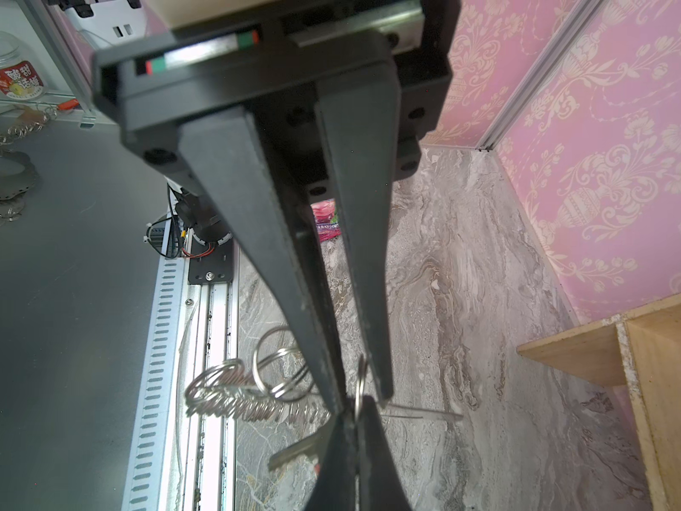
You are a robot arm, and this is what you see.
am i right that the spot at pixel (x=161, y=130) is further from camera than the spot at pixel (x=518, y=469)
A. Yes B. No
B. No
Give an estimate of the distance between the spot at pixel (x=677, y=124) and the spot at pixel (x=565, y=154).
A. 7.8 in B. 3.9 in C. 2.0 in D. 1.0 in
A. 7.8 in
I'm wondering how far the spot at pixel (x=161, y=130) is from the spot at pixel (x=85, y=315).
A. 40.4 in B. 20.9 in C. 10.8 in
B. 20.9 in
For this image, determine the depth of the spot at pixel (x=136, y=272).
A. 73.6 in B. 10.3 in C. 38.2 in D. 19.9 in
D. 19.9 in
In this image, which is closer: the spot at pixel (x=677, y=124) or the spot at pixel (x=565, y=154)?
A. the spot at pixel (x=677, y=124) B. the spot at pixel (x=565, y=154)
A. the spot at pixel (x=677, y=124)
Using depth, how far is the spot at pixel (x=185, y=427) from the spot at pixel (x=518, y=469)?
A. 11.3 in B. 20.8 in
B. 20.8 in
